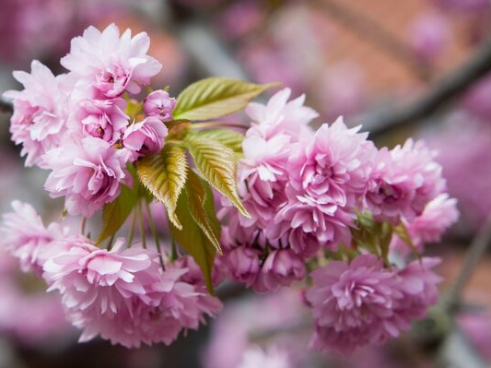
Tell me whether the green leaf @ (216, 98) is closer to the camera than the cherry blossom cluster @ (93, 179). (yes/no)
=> no
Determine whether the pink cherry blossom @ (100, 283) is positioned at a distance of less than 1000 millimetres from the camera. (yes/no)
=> yes
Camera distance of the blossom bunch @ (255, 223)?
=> approximately 447 millimetres
